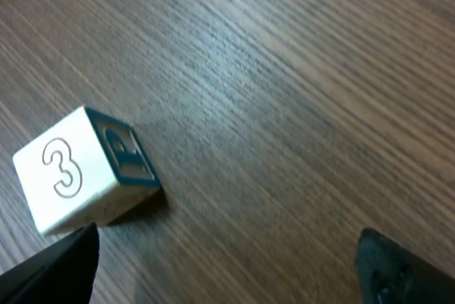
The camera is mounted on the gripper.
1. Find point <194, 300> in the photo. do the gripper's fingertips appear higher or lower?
Higher.
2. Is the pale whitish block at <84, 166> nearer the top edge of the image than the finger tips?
Yes.
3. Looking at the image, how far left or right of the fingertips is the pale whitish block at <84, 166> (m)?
Left: 0.043 m.
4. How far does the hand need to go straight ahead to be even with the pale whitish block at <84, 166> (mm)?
10 mm.
